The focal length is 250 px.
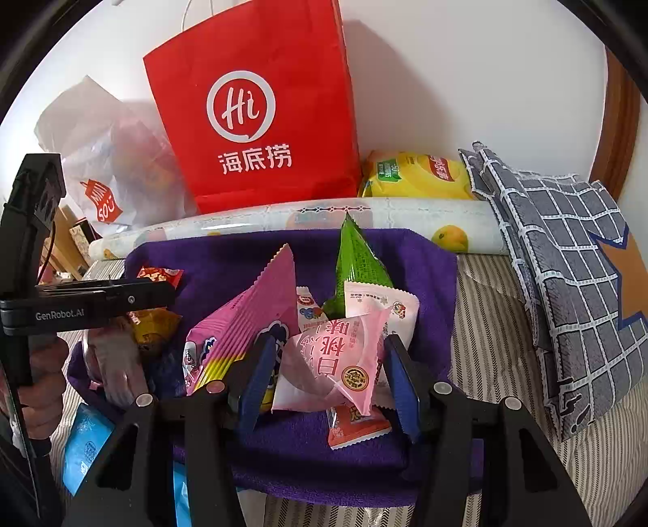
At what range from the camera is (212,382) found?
77mm

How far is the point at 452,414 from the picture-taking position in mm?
61

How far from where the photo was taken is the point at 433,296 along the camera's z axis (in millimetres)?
169

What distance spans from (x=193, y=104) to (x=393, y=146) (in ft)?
0.889

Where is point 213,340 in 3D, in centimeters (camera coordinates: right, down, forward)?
(-6.0, 3.3, 11.7)

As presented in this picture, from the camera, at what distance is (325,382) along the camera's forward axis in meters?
0.106

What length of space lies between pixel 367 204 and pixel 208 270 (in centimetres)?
18.2

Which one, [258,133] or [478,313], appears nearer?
[478,313]

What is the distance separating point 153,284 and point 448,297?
0.720ft

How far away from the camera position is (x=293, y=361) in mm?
113

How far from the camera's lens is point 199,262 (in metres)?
0.253

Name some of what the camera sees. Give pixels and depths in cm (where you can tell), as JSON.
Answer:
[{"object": "small orange packet", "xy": [357, 426], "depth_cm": 12.7}, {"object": "yellow pack", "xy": [417, 174], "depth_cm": 26.7}, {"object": "red paper bag", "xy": [259, 114], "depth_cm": 20.6}, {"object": "white plastic bag", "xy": [105, 162]}, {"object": "pale pink pastry packet", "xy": [336, 361], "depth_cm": 10.7}, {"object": "bright pink packet", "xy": [247, 320], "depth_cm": 11.6}]

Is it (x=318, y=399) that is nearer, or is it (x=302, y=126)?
(x=318, y=399)

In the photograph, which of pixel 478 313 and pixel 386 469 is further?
pixel 478 313

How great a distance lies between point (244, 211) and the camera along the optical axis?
25.3 cm

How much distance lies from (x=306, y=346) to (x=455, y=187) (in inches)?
10.27

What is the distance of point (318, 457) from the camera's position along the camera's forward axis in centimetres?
12.4

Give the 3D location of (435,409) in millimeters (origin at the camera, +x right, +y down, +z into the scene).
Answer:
(35, 44, 68)
